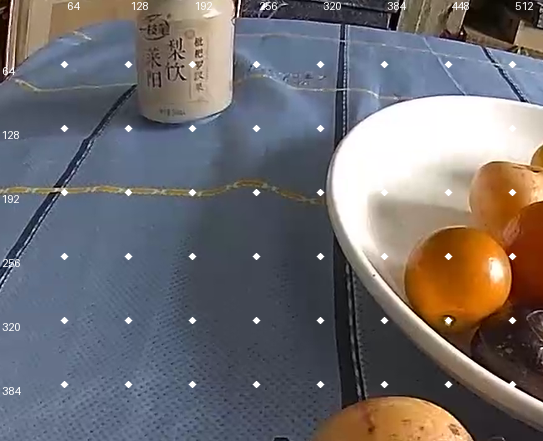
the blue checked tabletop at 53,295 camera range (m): 0.21
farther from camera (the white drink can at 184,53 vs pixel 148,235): white drink can at 184,53
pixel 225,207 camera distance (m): 0.26
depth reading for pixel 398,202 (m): 0.24
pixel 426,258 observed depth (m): 0.17
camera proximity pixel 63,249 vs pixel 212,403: pixel 212,403
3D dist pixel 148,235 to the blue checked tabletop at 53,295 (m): 0.05
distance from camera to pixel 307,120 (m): 0.34
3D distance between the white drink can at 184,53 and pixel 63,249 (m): 0.14
